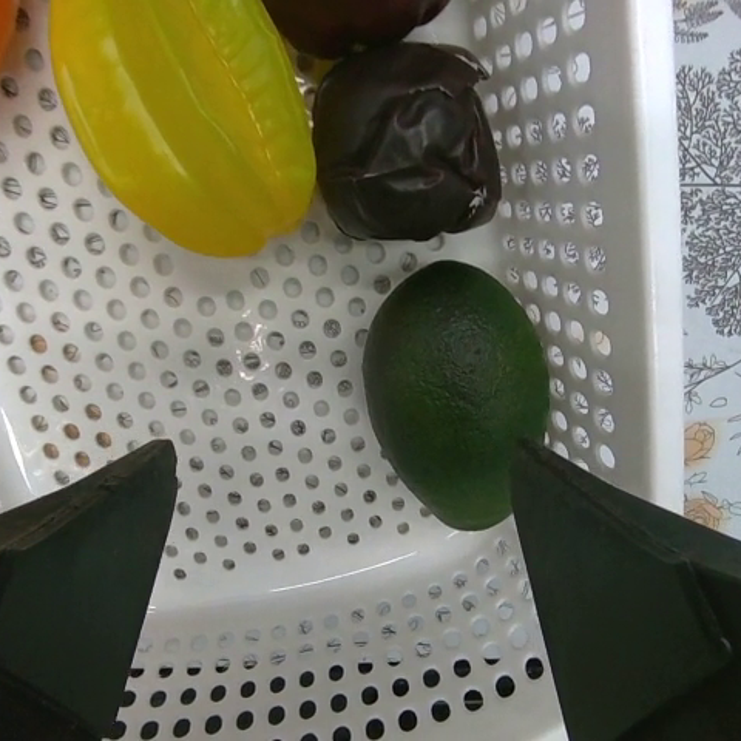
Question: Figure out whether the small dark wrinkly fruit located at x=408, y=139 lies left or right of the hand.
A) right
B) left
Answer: A) right

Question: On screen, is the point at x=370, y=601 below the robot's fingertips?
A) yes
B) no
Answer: A) yes

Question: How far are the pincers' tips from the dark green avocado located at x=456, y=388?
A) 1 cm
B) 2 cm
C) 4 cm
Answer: C) 4 cm

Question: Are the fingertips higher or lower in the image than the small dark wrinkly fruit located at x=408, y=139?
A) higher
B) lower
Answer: B) lower

